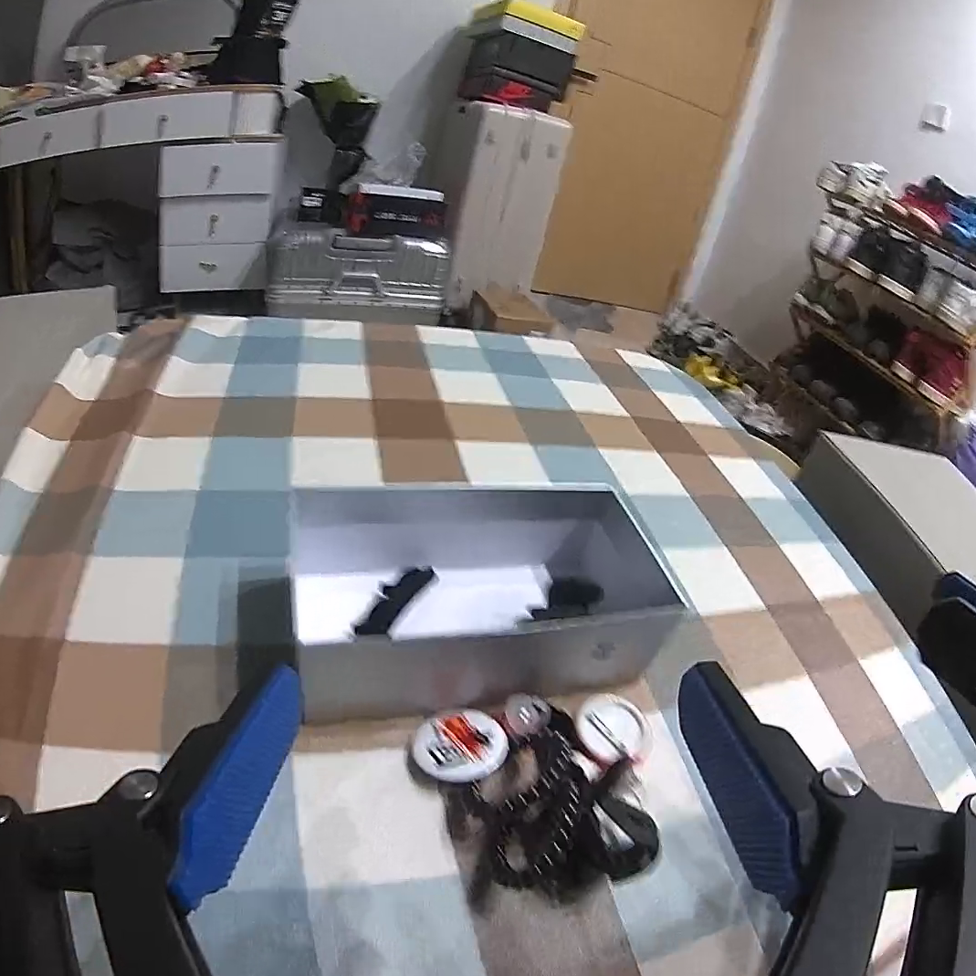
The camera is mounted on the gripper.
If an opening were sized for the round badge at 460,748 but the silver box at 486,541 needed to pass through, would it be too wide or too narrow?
Too narrow.
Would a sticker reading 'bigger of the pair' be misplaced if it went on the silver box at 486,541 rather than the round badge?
No.
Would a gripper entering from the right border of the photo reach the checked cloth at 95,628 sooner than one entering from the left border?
No.
